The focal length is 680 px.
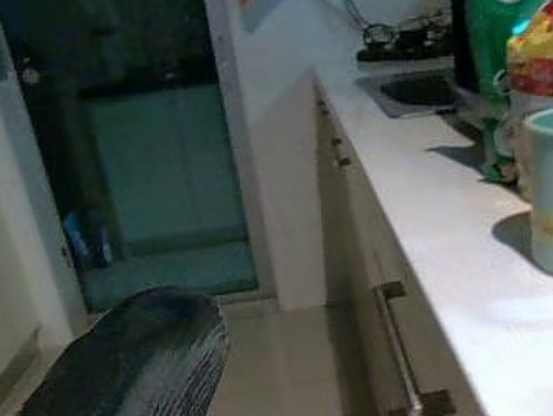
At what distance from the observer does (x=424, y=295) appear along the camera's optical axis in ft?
1.171

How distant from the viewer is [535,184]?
0.344 metres

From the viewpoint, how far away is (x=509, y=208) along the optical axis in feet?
1.510

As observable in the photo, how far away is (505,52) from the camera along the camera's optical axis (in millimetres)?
486

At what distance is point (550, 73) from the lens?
0.405m

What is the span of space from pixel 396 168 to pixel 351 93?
54.6cm

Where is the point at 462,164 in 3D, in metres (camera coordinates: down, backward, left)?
(-0.039, -0.594, -0.168)

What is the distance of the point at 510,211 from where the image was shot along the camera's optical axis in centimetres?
45.2

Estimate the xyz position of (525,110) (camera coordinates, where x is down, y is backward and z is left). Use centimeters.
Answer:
(-6.7, -44.5, -16.9)

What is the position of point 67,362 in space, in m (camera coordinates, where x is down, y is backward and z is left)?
(0.017, -0.076, 0.023)

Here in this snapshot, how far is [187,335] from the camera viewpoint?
8.6cm

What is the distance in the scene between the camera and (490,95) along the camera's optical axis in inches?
20.07

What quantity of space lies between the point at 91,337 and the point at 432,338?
0.947 ft

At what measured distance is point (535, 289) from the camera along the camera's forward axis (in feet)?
1.081
